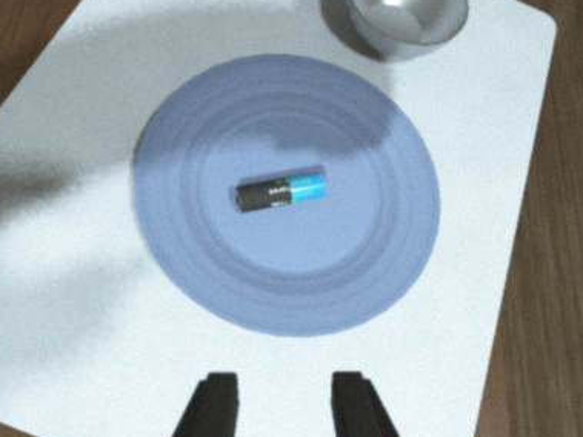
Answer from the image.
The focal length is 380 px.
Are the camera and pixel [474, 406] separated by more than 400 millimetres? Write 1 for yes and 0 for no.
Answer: 0
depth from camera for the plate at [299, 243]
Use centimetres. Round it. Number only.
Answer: 31
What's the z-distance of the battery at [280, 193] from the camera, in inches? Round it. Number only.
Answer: 12
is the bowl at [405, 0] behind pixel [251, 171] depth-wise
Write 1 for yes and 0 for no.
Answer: 1
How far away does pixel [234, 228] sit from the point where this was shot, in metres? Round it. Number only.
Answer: 0.31
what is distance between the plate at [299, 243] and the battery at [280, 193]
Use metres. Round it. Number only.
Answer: 0.04
